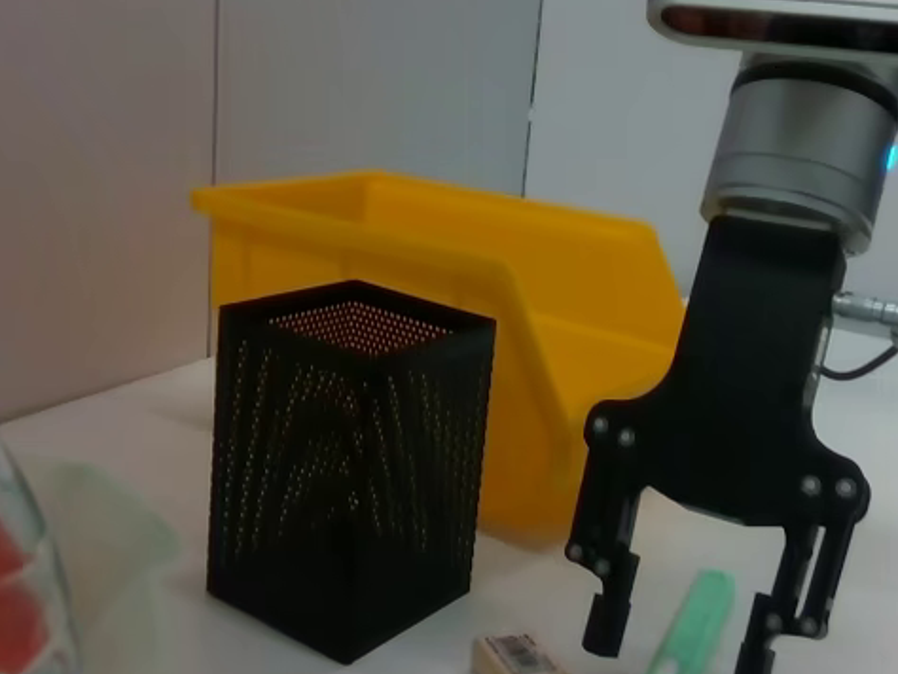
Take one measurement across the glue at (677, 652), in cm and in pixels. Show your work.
True size ~ 1.7 cm
Endpoints: (659, 645), (706, 664)
Size in pixels = sqrt((706 - 659)**2 + (664 - 645)**2) = 51 px
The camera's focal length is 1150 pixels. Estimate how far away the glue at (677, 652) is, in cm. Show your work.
Distance from the camera = focal length * true size / size in pixels = 1150 * 1.7 / 51 = 38.3 cm
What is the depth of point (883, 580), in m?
0.489
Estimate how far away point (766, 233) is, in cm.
34.9
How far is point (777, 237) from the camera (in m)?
0.348
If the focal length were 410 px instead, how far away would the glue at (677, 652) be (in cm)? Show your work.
Distance from the camera = focal length * true size / size in pixels = 410 * 1.7 / 51 = 13.7 cm
